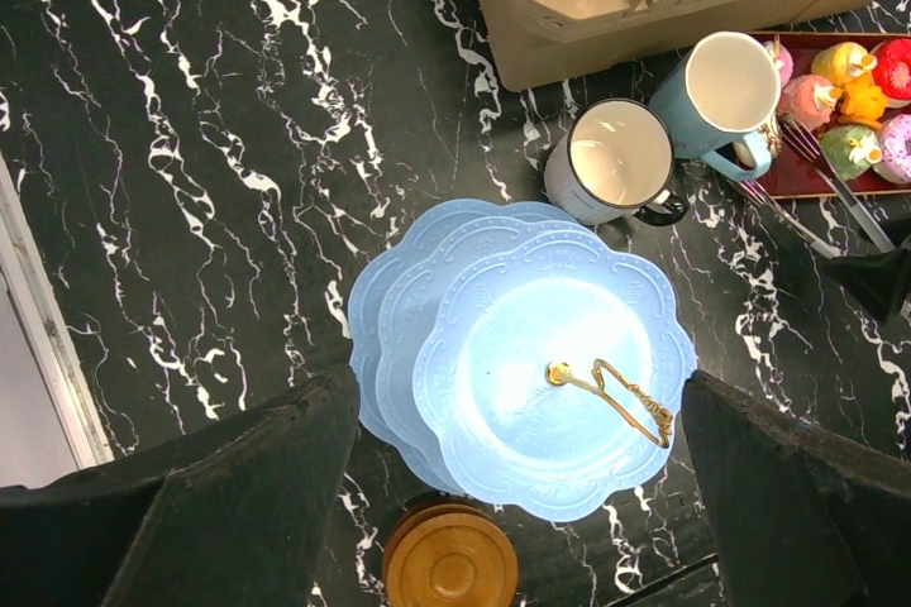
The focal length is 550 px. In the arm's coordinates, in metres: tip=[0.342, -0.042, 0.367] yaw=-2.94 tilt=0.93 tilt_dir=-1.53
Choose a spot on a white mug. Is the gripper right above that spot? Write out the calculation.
White mug: at (609, 170)
Where the gripper would land: (464, 352)
Error right in the image ≈ 0.123 m
Error up in the image ≈ 0.136 m
Image right, in the arm's axes = (cos(yaw), sin(yaw)) = (cos(-2.94), sin(-2.94)) = (-0.980, -0.200)
Image up, in the arm's axes = (-sin(yaw), cos(yaw)) = (0.200, -0.980)
Move = error right * image right + error up * image up = 0.123 * (-0.980, -0.200) + 0.136 * (0.200, -0.980) = (-0.093, -0.158) m
New position = tip + move = (0.342, -0.042) + (-0.093, -0.158) = (0.249, -0.200) m
Length of the move = sqrt((-0.093)^2 + (-0.158)^2) = 0.183 m
Lined up (within 0.02 m)? 0.183 >= 0.02, so no
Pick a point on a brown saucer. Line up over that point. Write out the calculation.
Brown saucer: at (452, 559)
Where the gripper would land: (464, 352)
Error right in the image ≈ 0.009 m, ignoring height (the point only appears left of the landing spot because of the viewpoint)
Error up in the image ≈ -0.184 m
Image right, in the arm's axes = (cos(yaw), sin(yaw)) = (cos(-2.94), sin(-2.94)) = (-0.980, -0.200)
Image up, in the arm's axes = (-sin(yaw), cos(yaw)) = (0.200, -0.980)
Move = error right * image right + error up * image up = 0.009 * (-0.980, -0.200) + (-0.184) * (0.200, -0.980) = (-0.046, 0.179) m
New position = tip + move = (0.342, -0.042) + (-0.046, 0.179) = (0.296, 0.137) m
Length of the move = sqrt((-0.046)^2 + 0.179^2) = 0.185 m
Lined up before the move (within 0.02 m)? 0.185 >= 0.02, so no
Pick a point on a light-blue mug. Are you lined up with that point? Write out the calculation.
Light-blue mug: at (712, 101)
Where the gripper would land: (464, 352)
Error right in the image ≈ 0.205 m
Error up in the image ≈ 0.193 m
Image right, in the arm's axes = (cos(yaw), sin(yaw)) = (cos(-2.94), sin(-2.94)) = (-0.980, -0.200)
Image up, in the arm's axes = (-sin(yaw), cos(yaw)) = (0.200, -0.980)
Move = error right * image right + error up * image up = 0.205 * (-0.980, -0.200) + 0.193 * (0.200, -0.980) = (-0.162, -0.230) m
New position = tip + move = (0.342, -0.042) + (-0.162, -0.230) = (0.180, -0.272) m
Length of the move = sqrt((-0.162)^2 + (-0.230)^2) = 0.281 m
Lined up (within 0.02 m)? 0.281 >= 0.02, so no
